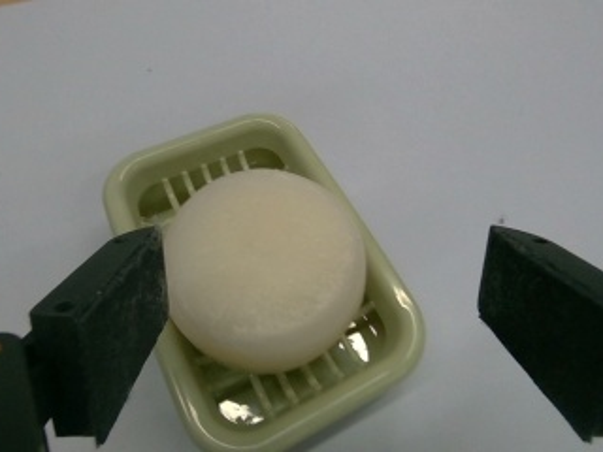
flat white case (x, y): No flat white case in view
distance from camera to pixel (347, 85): 23.7 cm
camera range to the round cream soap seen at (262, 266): 12.3 cm
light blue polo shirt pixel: Can't see any light blue polo shirt
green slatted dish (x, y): (394, 311)
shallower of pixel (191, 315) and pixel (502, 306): Pixel (502, 306)
